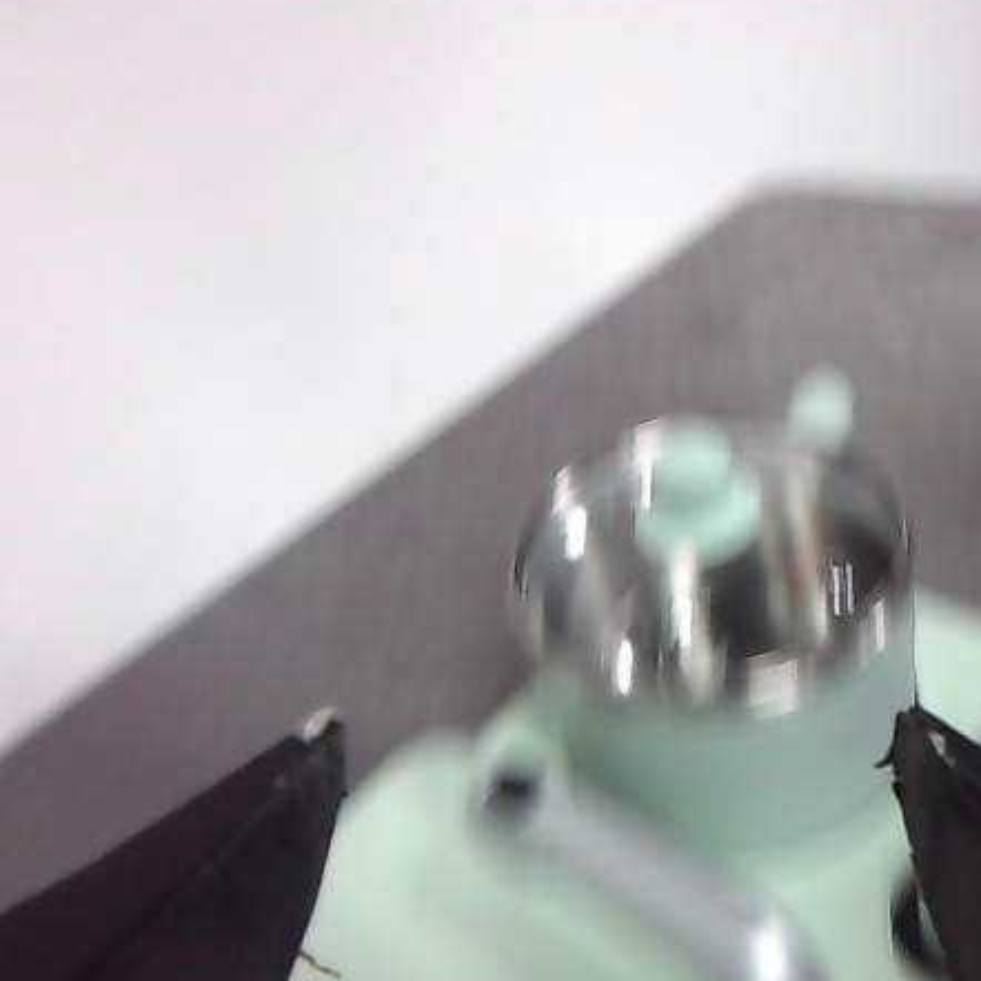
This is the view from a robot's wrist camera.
<question>Would the gripper have to move left or right to meet the steamer located at [715, 735]?
(A) right (B) left</question>
<answer>A</answer>
<question>Camera-to-steamer located at [715, 735] range?
(A) 13.7 in (B) 27.8 in</question>
<answer>A</answer>
